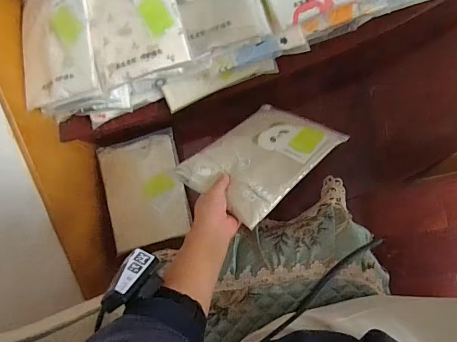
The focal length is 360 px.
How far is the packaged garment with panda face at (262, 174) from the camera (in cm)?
65.7
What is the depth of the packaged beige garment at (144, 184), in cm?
92.5
